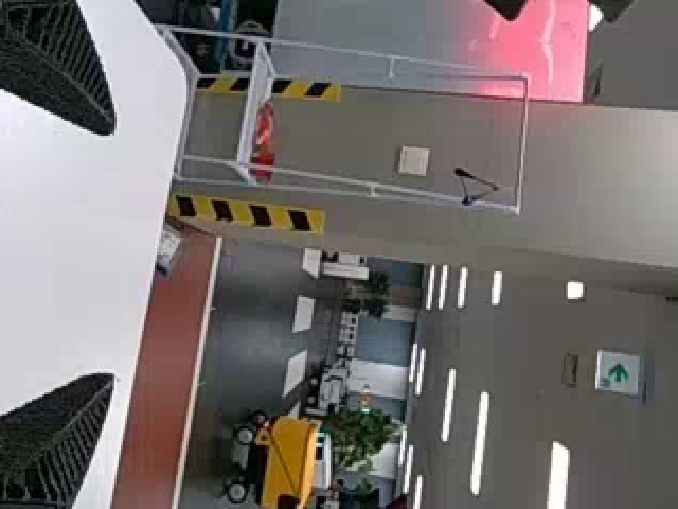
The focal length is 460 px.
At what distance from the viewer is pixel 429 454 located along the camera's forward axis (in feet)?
31.143

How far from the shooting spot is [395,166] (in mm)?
2102

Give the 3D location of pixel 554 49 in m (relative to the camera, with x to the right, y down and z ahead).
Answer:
(0.972, -0.931, 2.159)

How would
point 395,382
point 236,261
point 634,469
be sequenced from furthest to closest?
point 395,382, point 236,261, point 634,469

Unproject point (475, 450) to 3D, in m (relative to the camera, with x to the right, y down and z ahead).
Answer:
(1.738, 2.516, 6.042)

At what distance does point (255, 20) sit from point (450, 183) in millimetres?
1320

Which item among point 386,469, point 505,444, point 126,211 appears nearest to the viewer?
point 126,211

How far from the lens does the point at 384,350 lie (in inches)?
584.90

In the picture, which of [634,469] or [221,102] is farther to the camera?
[634,469]

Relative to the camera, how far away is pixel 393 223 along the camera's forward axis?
2.069 m

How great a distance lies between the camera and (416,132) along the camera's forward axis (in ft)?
6.947

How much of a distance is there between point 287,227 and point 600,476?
106.13 inches

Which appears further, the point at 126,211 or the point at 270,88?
the point at 270,88

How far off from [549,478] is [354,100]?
350.4 centimetres

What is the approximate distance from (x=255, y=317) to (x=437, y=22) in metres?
3.106

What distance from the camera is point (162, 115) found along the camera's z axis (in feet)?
1.635

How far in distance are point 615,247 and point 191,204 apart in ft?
6.128

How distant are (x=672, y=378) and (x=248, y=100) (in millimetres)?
2605

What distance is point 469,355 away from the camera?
748.9 centimetres

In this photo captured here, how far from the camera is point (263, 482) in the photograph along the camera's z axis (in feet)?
13.332

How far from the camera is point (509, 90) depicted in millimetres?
2129

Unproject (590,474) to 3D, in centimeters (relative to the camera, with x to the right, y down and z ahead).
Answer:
(169.8, 149.3, 326.1)

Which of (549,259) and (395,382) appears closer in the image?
(549,259)
